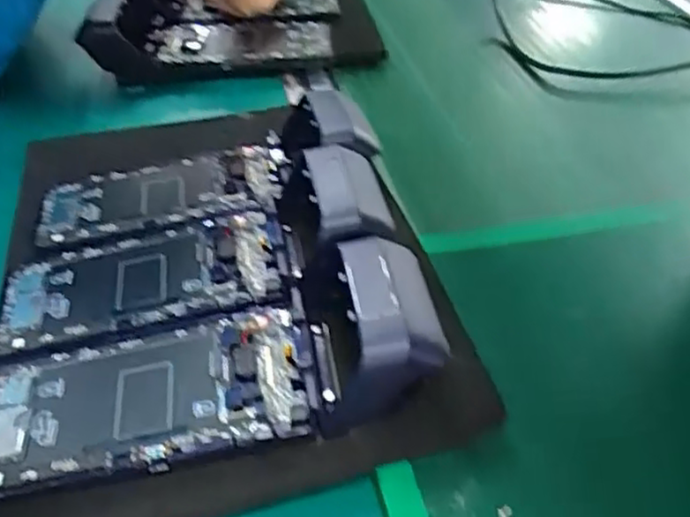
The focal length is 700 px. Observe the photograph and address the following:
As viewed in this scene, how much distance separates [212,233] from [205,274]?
38mm

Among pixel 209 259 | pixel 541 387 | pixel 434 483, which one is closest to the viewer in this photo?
pixel 434 483

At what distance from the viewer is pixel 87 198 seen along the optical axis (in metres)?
0.461

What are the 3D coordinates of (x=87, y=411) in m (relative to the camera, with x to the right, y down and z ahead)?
(-0.123, 0.073, 0.333)

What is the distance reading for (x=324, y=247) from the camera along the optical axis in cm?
35.4

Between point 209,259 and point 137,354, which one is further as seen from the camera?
point 209,259

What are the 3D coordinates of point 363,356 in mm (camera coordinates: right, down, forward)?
(8, 42, 297)

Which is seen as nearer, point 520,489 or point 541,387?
point 520,489

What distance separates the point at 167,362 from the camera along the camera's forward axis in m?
0.347

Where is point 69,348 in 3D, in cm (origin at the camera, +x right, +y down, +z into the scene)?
(-14.3, 4.7, 36.3)

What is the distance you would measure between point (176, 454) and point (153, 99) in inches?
15.16

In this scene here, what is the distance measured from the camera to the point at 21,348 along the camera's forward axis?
1.205ft

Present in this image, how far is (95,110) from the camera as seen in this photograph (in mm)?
634

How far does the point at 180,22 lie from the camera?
658mm

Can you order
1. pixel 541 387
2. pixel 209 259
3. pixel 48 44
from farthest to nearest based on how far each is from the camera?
pixel 48 44 → pixel 209 259 → pixel 541 387

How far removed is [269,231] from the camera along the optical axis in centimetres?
40.7

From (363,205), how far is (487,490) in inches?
6.04

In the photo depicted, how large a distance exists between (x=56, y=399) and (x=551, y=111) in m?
0.486

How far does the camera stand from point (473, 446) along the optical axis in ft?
1.048

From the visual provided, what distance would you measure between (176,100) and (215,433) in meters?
0.369

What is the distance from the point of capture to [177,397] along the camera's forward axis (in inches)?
13.02

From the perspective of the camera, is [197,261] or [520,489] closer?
[520,489]

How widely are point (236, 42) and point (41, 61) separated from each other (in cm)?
17.5
